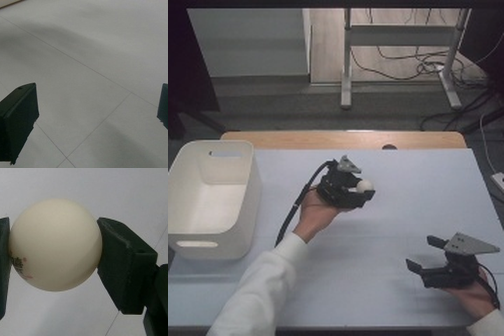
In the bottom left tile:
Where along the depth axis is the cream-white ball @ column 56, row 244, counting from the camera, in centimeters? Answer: 9.5
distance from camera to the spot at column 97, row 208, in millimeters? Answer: 291
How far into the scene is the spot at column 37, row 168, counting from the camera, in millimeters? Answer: 306
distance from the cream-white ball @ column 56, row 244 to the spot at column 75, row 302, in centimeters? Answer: 13.2
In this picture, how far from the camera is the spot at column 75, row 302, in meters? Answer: 0.216
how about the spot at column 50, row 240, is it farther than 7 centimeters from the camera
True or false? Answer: true
